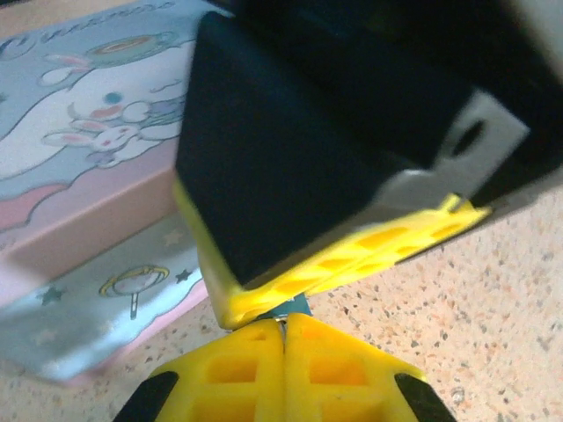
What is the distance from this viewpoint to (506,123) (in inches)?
1.64

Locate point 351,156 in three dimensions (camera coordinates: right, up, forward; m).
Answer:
(0.009, 0.007, 0.043)

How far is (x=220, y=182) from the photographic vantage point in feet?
0.214

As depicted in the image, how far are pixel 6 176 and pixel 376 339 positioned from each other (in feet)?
0.435

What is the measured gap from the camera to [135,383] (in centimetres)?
12.5

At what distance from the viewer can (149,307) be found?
126 millimetres

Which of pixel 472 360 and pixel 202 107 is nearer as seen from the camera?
pixel 202 107

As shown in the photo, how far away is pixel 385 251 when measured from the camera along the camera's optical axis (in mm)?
64

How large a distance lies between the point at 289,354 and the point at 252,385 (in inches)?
0.48

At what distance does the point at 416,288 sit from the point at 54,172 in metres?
0.137

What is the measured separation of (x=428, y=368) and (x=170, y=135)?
120 mm

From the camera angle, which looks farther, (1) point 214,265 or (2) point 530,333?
(2) point 530,333

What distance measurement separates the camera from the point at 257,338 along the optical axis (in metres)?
0.079

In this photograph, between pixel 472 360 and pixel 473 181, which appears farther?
pixel 472 360

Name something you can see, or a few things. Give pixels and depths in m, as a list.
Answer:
- tin [79,132]: 0.104 m
- padlock [295,306]: 0.092 m
- counter [492,290]: 0.143 m

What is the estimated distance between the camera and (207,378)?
65 millimetres

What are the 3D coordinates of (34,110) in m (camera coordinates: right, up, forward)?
(-0.081, 0.033, 0.111)

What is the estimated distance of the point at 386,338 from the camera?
0.433 ft
